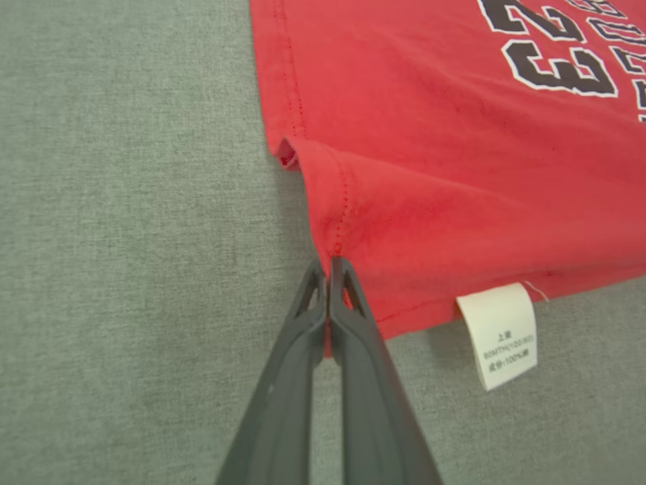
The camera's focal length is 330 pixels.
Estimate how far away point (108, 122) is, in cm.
13.0
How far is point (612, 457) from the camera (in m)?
0.132
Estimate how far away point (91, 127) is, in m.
0.129
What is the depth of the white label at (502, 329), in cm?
11.1
